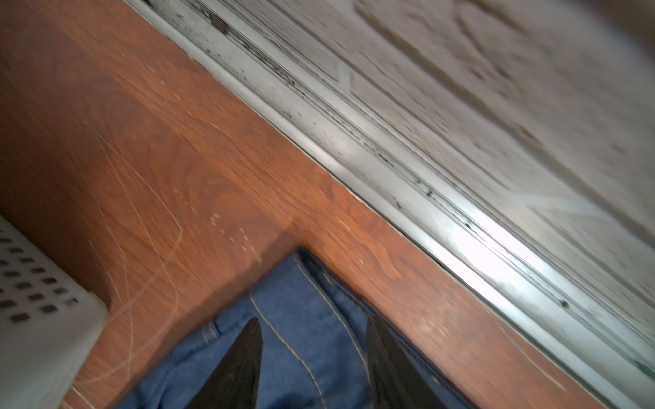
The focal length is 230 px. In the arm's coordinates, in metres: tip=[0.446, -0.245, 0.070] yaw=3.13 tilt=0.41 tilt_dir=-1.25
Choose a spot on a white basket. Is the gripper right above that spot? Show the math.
White basket: at (53, 316)
Spot straight below the gripper: (327, 273)
Offset right in the picture ≈ -0.158 m
Offset up in the picture ≈ -0.016 m
Picture right, in the arm's axes = (cos(yaw), sin(yaw)) = (cos(3.13), sin(3.13)) = (-1.000, 0.012)
Picture up, in the arm's axes = (-sin(yaw), cos(yaw)) = (-0.012, -1.000)
Move = offset right · picture right + offset up · picture up = -0.158 · (-1.000, 0.012) + (-0.016) · (-0.012, -1.000) = (0.158, 0.014) m
New position = tip + move = (0.446, -0.245) + (0.158, 0.014) = (0.604, -0.231) m
Length of the move = √(0.158² + 0.014²) = 0.159 m
Lined up (within 0.02 m)? 0.159 ≥ 0.02, so no
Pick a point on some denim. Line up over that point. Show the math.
Denim: at (312, 317)
Spot straight below the gripper: (327, 273)
Offset right in the picture ≈ -0.010 m
Offset up in the picture ≈ -0.028 m
Picture right, in the arm's axes = (cos(yaw), sin(yaw)) = (cos(3.13), sin(3.13)) = (-1.000, 0.012)
Picture up, in the arm's axes = (-sin(yaw), cos(yaw)) = (-0.012, -1.000)
Move = offset right · picture right + offset up · picture up = -0.010 · (-1.000, 0.012) + (-0.028) · (-0.012, -1.000) = (0.010, 0.028) m
New position = tip + move = (0.446, -0.245) + (0.010, 0.028) = (0.456, -0.217) m
Length of the move = √(0.010² + 0.028²) = 0.030 m
Lined up already (within 0.02 m)? 0.030 ≥ 0.02, so no
